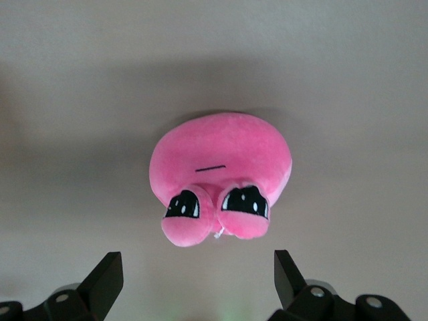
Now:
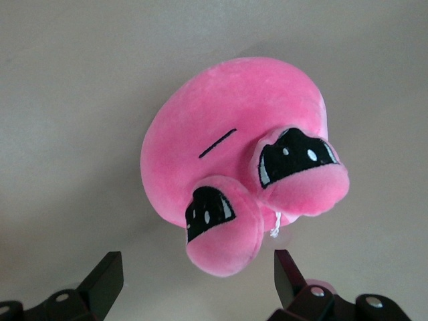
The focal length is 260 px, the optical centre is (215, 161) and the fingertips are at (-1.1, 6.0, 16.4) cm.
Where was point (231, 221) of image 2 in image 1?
[195, 219]
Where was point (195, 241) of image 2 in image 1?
[170, 218]
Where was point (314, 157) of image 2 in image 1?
[255, 208]
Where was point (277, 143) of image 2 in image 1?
[241, 190]
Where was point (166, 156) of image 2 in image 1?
[176, 158]
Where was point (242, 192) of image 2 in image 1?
[209, 206]
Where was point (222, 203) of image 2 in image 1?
[195, 206]
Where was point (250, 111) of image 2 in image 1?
[239, 160]
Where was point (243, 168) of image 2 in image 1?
[217, 191]
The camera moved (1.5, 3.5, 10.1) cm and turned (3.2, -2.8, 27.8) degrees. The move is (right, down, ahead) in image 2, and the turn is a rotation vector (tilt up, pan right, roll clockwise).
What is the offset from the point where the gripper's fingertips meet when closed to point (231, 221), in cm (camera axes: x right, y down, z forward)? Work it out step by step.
Same point in image 1: (195, 219)
Lens distortion: small, but the shift is too small to rely on once the turn is undone
Depth by eye: about 15.0 cm
Right of the camera = (x - centre x) * depth / focal length = (231 - 215) * 15.0 / 260 = 0.9 cm
Down from the camera = (y - centre y) * depth / focal length = (221 - 161) * 15.0 / 260 = 3.5 cm
From the fingertips = (right, down, depth) - fingertips = (0.9, 3.5, 15.0) - (-1.1, 6.0, 16.4) = (2.0, -2.5, -1.4) cm
If I closed now, would that point be between the fingertips? no
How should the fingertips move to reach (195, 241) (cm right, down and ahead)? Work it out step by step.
Same point in image 1: (170, 218)
Lens distortion: small
Corrected for the turn = (170, 218) rotated by (-3.2, 2.8, -27.8) degrees = (217, 244)
Disparity in x = 217 - 195 = 22 px
Pixels from centre = 217 - 215 = 2 px
Depth = (focal length * move right - pixels from centre * move ahead) / disparity = (260 * 1.5 - 2 * 10.1) / 22 = (390 - 20.2) / 22 = 369.8 / 22 = 16.8 cm
Right of the camera = (x - centre x) * depth / focal length = (195 - 215) * 16.8 / 260 = -1.3 cm
Down from the camera = (y - centre y) * depth / focal length = (241 - 161) * 16.8 / 260 = 5.2 cm
From the fingertips = (right, down, depth) - fingertips = (-1.3, 5.2, 16.8) - (-1.1, 6.0, 16.4) = (-0.2, -0.8, 0.4) cm
If I closed now, would that point be between the fingertips? maybe
